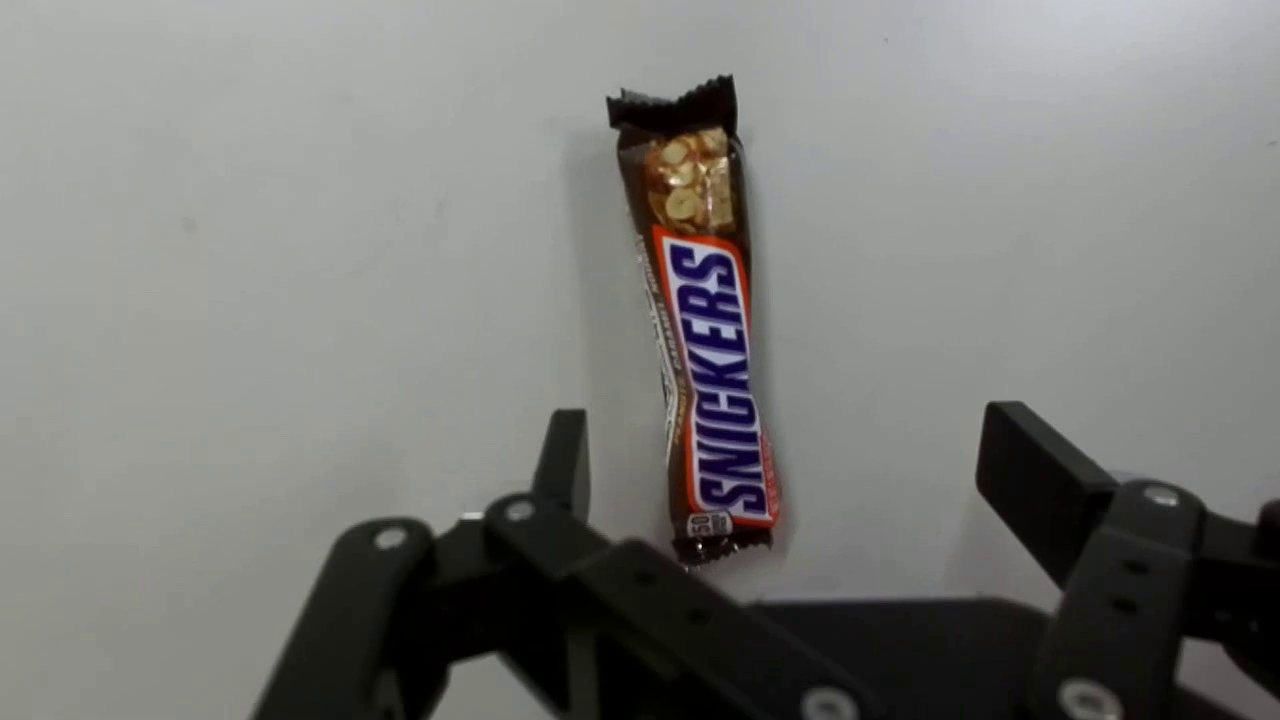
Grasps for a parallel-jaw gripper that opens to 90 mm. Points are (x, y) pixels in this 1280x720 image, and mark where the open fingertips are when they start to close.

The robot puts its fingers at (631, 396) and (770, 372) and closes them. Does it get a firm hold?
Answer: Yes

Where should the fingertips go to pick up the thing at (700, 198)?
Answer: [[616, 345], [771, 319]]

